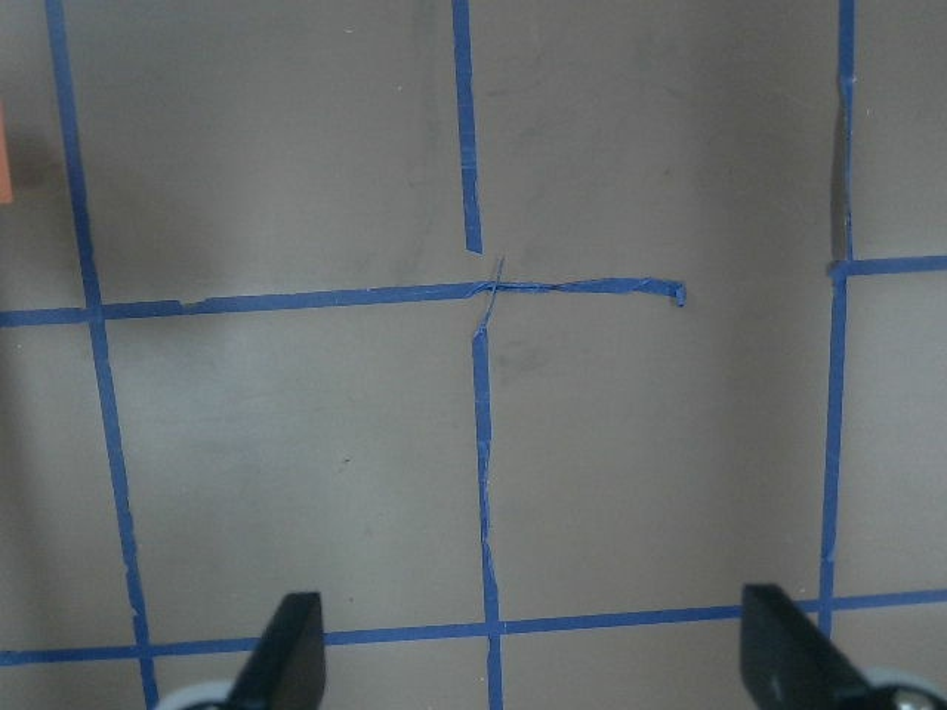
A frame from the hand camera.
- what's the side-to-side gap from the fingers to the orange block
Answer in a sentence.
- It's 26.2 cm left.
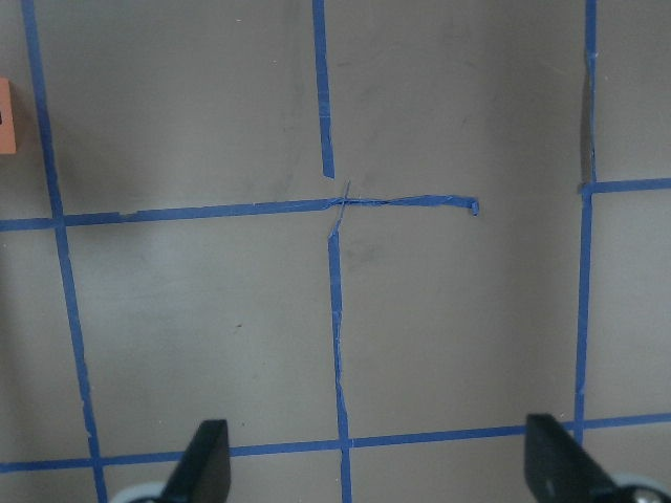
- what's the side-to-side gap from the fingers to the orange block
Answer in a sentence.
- It's 29.5 cm left.
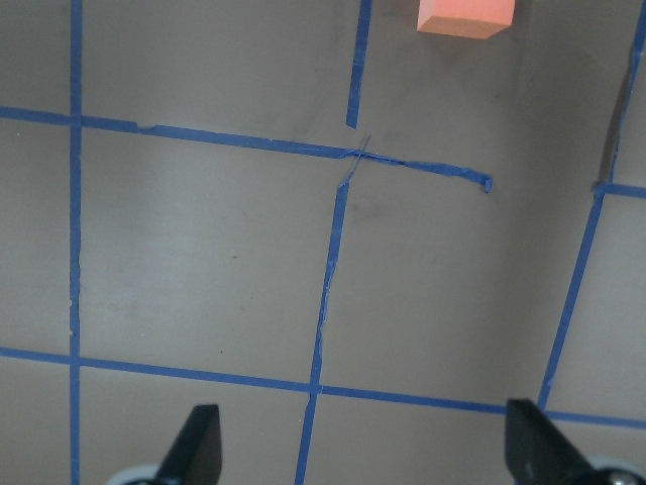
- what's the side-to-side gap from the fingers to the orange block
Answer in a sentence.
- It's 9.9 cm right.
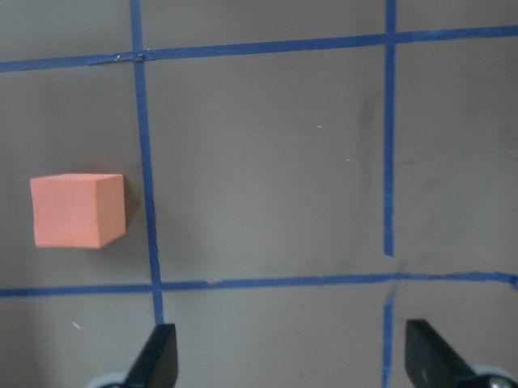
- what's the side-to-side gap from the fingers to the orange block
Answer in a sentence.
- It's 17.1 cm left.
